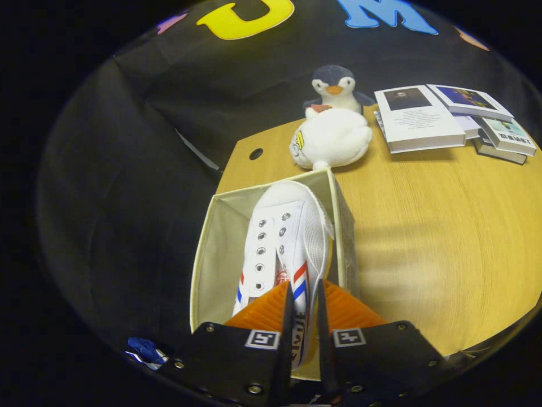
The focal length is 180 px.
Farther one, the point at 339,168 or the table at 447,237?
the point at 339,168
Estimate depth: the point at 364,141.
32.6 centimeters
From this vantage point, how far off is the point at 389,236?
27.0 centimeters
